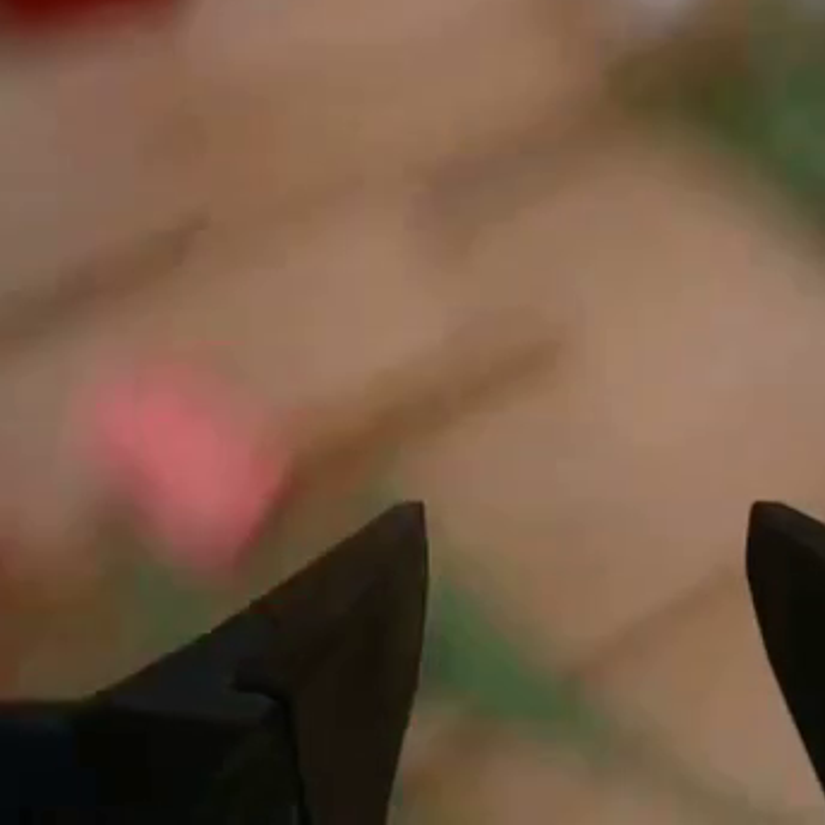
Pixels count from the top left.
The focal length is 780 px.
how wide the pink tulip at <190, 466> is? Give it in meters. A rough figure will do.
0.03 m wide.
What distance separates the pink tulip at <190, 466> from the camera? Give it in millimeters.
Maybe 195 mm.
